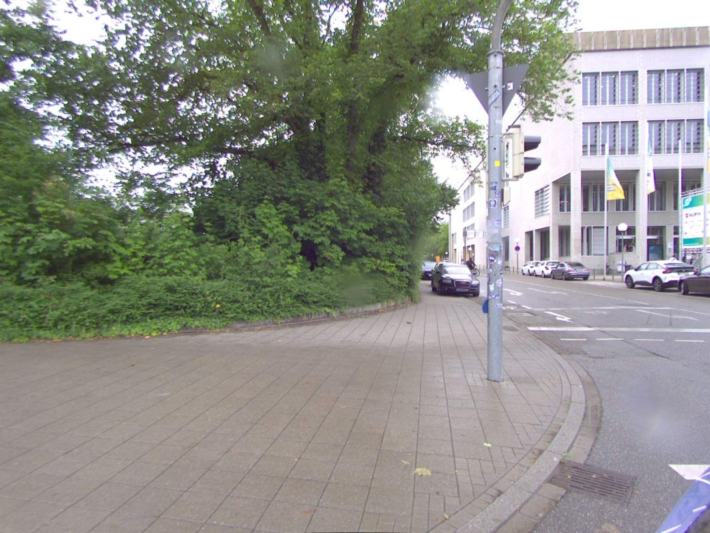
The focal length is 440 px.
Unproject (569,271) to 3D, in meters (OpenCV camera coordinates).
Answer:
(16.52, 0.35, 33.80)

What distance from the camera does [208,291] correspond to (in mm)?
8914

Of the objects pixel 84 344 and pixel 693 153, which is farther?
pixel 693 153

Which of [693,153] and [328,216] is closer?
[328,216]

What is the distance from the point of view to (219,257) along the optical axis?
9800 mm

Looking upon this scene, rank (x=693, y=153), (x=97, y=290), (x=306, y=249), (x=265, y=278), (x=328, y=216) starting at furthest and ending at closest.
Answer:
(x=693, y=153) → (x=306, y=249) → (x=328, y=216) → (x=265, y=278) → (x=97, y=290)

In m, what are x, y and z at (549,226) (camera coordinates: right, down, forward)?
(20.69, -4.08, 46.76)

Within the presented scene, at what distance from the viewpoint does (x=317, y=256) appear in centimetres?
1211

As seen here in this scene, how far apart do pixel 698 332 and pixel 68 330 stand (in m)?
12.2

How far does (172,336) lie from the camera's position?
26.6 feet

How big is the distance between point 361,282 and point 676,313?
8.70m

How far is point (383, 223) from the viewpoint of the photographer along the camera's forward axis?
13547 millimetres

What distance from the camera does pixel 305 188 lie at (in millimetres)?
12019

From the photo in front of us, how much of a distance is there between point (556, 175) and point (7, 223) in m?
43.8

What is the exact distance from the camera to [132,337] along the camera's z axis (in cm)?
790

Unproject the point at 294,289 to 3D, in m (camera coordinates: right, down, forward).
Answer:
(-1.39, 0.51, 10.11)

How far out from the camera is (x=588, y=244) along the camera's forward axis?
43.3 metres

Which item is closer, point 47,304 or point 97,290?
point 47,304

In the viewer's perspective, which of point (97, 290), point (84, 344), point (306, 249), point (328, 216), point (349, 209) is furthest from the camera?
point (306, 249)

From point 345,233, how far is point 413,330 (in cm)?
348

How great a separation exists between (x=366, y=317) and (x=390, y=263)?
2.71 metres

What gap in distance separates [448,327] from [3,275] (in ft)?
29.7

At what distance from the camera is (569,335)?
9537 millimetres
